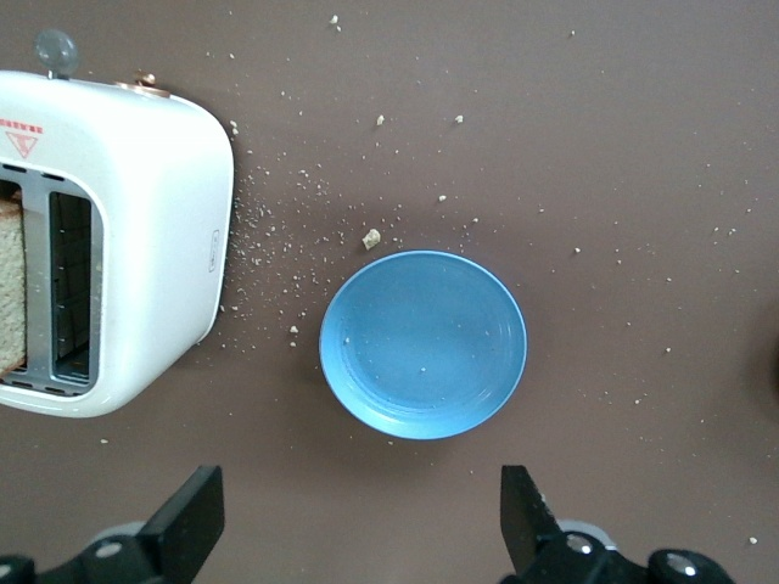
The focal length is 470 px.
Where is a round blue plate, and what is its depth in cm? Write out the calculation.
Position in the image: (422, 343)
Opposite edges: (319, 345), (527, 345)
Apparent span = 527 - 319 = 208 px
True span ≈ 19.7 cm
Depth = focal length · true span / apparent span = 470 · 19.7 / 208 = 44.5 cm
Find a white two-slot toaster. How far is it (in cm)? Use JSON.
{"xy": [111, 237], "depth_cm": 28.0}
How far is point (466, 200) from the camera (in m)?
0.43
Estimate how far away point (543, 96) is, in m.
0.40
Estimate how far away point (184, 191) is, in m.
0.33
